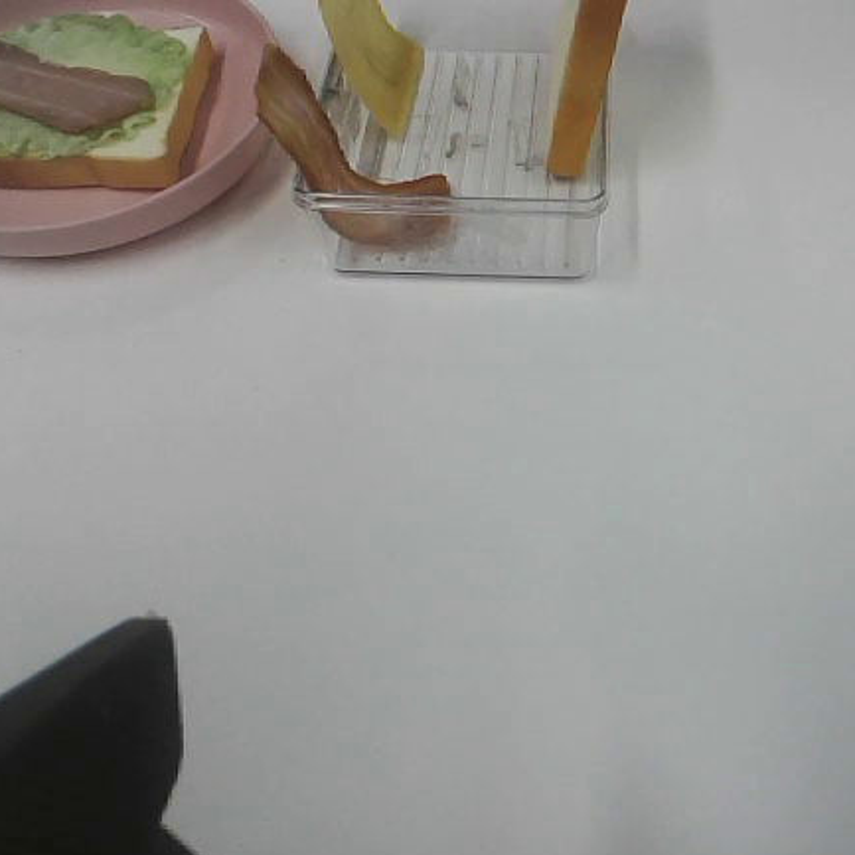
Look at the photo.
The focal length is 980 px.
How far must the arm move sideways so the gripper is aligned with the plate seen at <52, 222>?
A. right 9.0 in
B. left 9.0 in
B

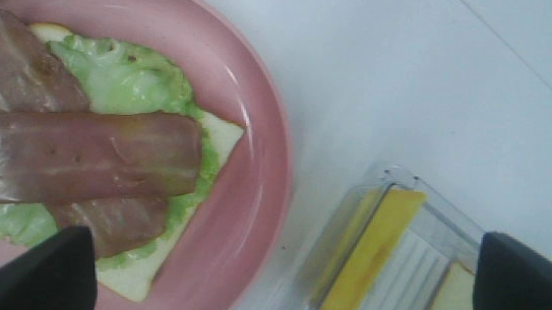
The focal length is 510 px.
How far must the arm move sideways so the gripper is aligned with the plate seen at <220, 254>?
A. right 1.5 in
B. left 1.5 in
B

